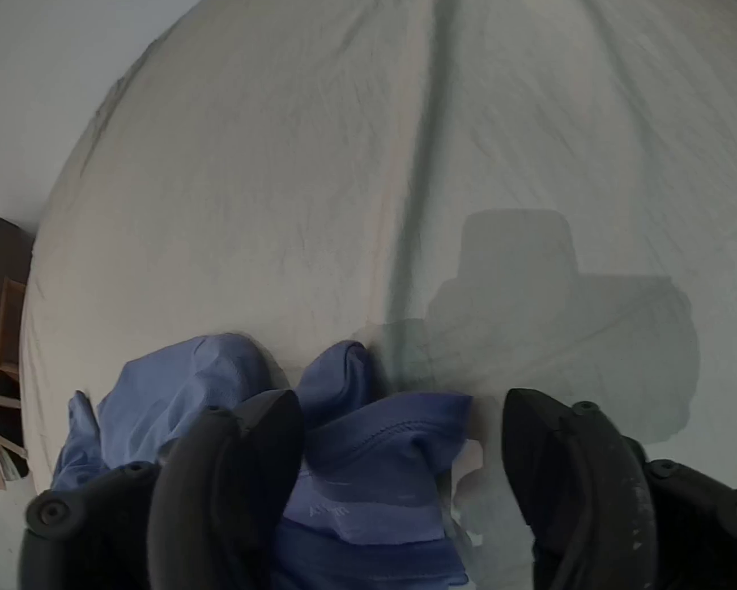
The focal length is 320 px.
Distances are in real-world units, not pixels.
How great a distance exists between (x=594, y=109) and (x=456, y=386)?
0.157m

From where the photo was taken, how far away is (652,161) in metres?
0.103

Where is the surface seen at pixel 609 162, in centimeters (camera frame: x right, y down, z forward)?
(11.4, -6.0, 11.4)

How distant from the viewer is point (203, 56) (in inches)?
14.29

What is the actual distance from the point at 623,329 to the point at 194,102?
457mm

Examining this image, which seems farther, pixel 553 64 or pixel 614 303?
pixel 553 64

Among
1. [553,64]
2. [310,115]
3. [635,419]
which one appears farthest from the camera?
[310,115]

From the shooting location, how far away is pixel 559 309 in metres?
0.117

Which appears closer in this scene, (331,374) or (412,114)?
(331,374)

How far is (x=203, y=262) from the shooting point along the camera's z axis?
8.63 inches

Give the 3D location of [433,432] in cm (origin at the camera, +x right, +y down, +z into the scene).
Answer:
(2.3, 5.1, 11.0)

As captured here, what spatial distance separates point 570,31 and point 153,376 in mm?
400

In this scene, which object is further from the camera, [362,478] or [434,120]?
[434,120]

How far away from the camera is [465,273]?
138mm

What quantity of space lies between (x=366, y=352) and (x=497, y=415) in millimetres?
64

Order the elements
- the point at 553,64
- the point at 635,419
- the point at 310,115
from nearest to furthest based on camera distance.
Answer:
the point at 635,419 < the point at 553,64 < the point at 310,115

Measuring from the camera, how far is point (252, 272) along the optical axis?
194 millimetres

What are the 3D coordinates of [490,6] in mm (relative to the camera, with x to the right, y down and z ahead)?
(85, -211, 158)

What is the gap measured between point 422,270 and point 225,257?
13.9 centimetres

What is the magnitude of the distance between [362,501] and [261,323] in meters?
0.112

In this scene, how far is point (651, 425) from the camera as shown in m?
0.090

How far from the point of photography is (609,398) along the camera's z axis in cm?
10.1

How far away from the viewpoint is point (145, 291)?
0.253 metres
